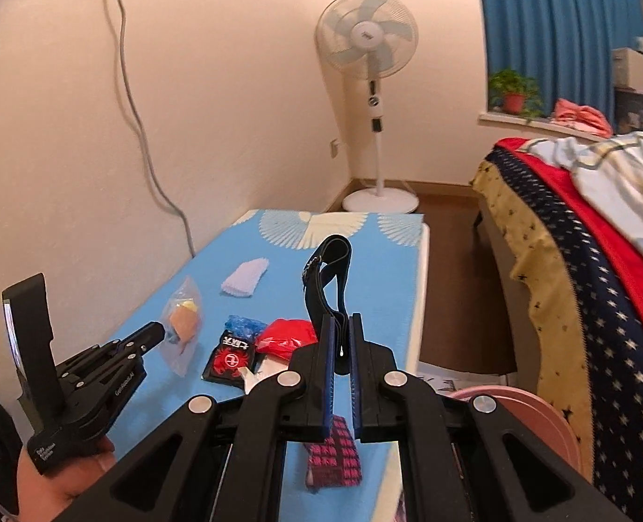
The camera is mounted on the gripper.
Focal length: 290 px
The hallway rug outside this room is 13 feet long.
Question: Estimate the camera's range to the pink bin located at <542, 410>.
Answer: 0.249 metres.

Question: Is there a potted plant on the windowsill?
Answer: Yes, there is.

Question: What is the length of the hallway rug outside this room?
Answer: The hallway rug is 13 feet long.

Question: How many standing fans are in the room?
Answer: There is one standing fan.

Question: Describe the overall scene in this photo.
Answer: A black gripper reaches over a table with a blue covering, where small packets and pieces of cloth are scattered. Behind it are a white standing fan and a plain pale wall. On the right is a bed with colourful covers, near a windowsill and a blue curtain.

